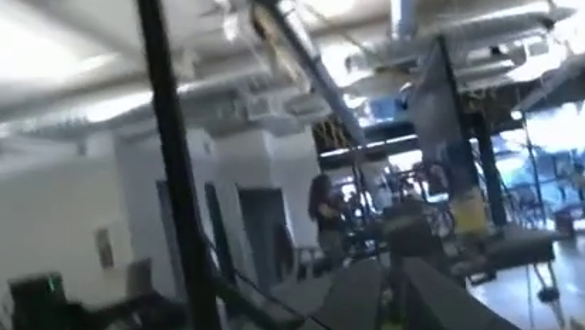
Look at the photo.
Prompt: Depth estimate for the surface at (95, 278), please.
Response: 3.62 metres.

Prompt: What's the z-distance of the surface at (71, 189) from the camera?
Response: 3.78 metres.

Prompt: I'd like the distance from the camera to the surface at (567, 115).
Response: 3.85 metres.

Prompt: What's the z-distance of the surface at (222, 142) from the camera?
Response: 3.89 metres.

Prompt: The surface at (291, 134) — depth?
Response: 3.99 metres.

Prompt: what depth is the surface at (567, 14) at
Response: 3.40 metres.

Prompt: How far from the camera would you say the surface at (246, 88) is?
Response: 4.03 metres.

